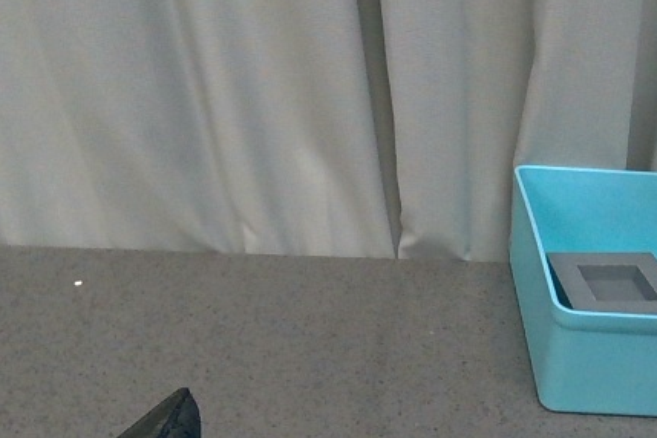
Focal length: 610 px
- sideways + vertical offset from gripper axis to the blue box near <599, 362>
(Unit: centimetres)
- The alignment correction needed for the blue box near <599, 362> in the gripper's own frame is 14 centimetres to the right and 19 centimetres down.
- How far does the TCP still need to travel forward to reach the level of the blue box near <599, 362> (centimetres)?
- To be level with the blue box near <599, 362>, the gripper must still advance 27 centimetres.
